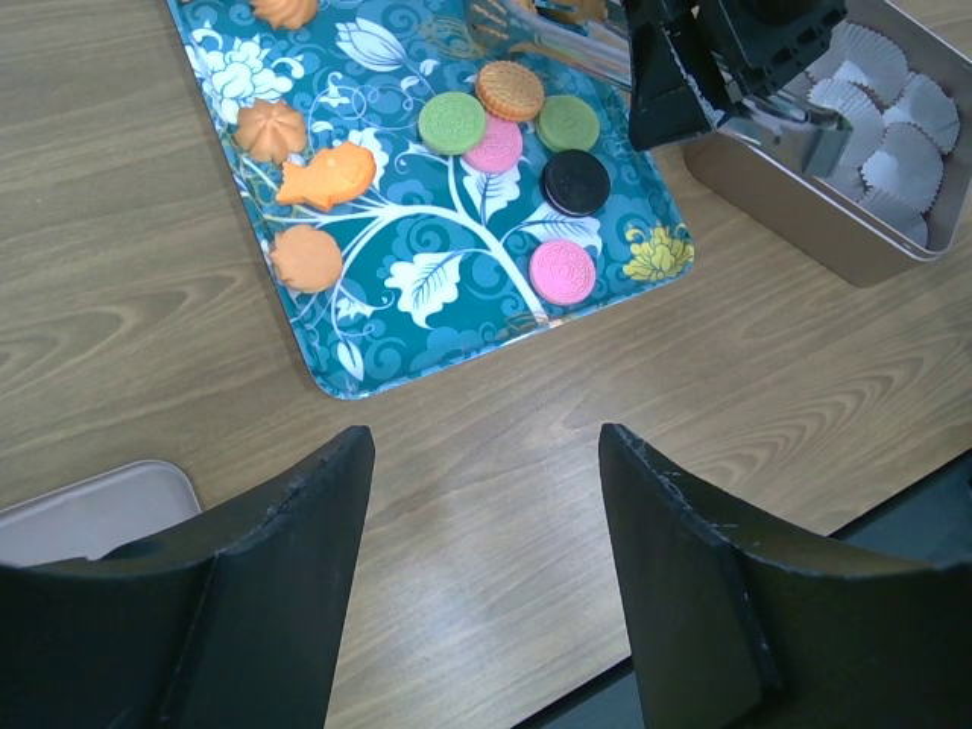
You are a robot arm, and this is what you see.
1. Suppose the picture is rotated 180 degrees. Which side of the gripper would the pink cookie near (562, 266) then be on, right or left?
left
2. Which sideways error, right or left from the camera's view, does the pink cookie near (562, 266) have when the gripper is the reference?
right
